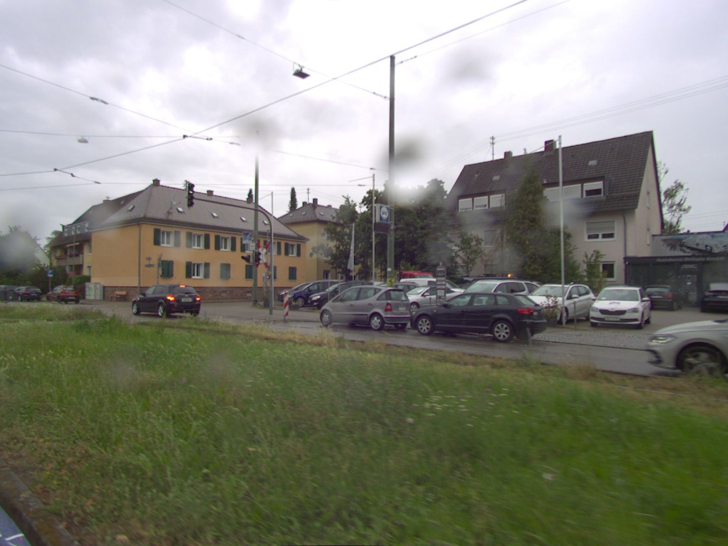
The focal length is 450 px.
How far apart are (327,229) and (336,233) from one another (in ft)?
5.42

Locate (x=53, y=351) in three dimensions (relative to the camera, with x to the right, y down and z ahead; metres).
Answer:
(-5.48, 1.34, 7.71)

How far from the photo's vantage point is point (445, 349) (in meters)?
11.1

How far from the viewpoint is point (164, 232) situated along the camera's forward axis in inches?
1538

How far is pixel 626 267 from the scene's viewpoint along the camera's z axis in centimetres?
3277

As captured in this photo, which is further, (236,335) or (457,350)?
(236,335)

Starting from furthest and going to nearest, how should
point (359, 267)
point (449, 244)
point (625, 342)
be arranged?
point (359, 267) → point (449, 244) → point (625, 342)

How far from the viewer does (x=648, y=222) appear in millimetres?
37509

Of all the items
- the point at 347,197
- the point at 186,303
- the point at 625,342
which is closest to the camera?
the point at 625,342

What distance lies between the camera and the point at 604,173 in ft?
121

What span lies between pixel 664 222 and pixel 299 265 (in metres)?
36.2

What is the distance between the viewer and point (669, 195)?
4589 centimetres

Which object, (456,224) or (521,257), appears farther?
(456,224)

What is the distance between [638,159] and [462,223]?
45.5 ft

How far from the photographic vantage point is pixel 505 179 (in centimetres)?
4274

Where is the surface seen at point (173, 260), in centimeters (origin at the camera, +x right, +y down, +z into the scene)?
(-1698, -104, 3947)

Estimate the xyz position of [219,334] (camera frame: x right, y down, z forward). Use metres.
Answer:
(-3.94, 1.62, 12.15)

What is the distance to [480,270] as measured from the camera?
1585 inches

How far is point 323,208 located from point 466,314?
5540 cm

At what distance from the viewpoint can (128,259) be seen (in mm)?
38532

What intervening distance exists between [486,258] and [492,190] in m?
5.66

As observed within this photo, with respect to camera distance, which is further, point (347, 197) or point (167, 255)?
point (347, 197)

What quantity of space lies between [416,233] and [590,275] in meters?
15.8
